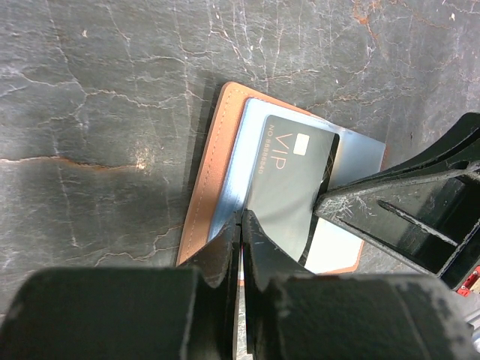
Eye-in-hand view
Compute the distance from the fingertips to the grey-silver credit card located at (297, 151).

48 millimetres

